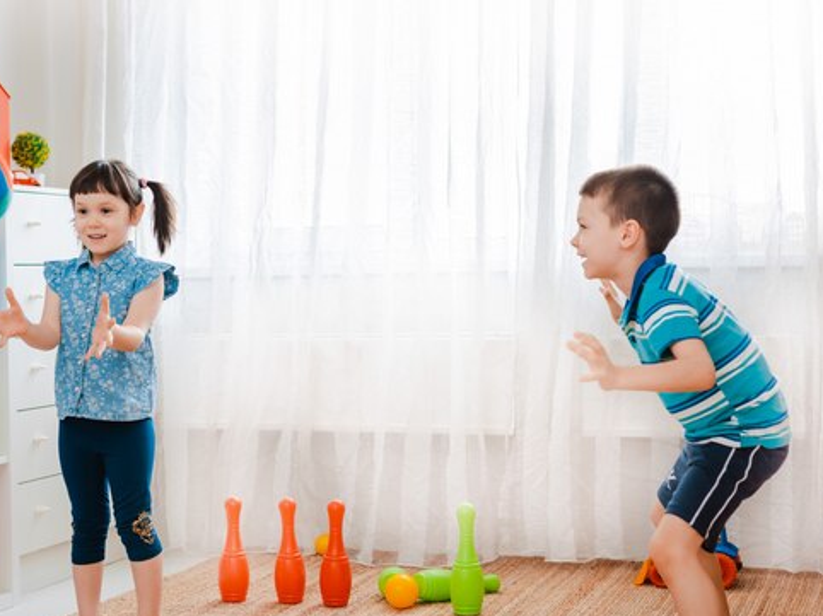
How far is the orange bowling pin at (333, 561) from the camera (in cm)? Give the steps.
Opposite edges: (335, 500), (335, 608)
True size ≈ 23.9 cm
Size in pixels = 608 - 500 = 108 px
Focal length ≈ 1340 px
Depth = focal length * true size / size in pixels = 1340 * 23.9 / 108 = 296.5 cm
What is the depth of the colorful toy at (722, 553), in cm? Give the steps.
Opposite edges: (640, 562), (742, 564)
True size ≈ 23.7 cm
Size in pixels = sqrt((742 - 640)^2 + (564 - 562)^2) = 102 px
Depth = focal length * true size / size in pixels = 1340 * 23.7 / 102 = 311.4 cm
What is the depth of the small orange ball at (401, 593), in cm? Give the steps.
Opposite edges: (401, 572), (401, 610)
True size ≈ 8.3 cm
Size in pixels = 610 - 572 = 38 px
Depth = focal length * true size / size in pixels = 1340 * 8.3 / 38 = 292.7 cm
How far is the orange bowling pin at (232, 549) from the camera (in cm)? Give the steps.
Opposite edges: (233, 497), (233, 603)
True size ≈ 24.4 cm
Size in pixels = 603 - 497 = 106 px
Depth = focal length * true size / size in pixels = 1340 * 24.4 / 106 = 308.5 cm
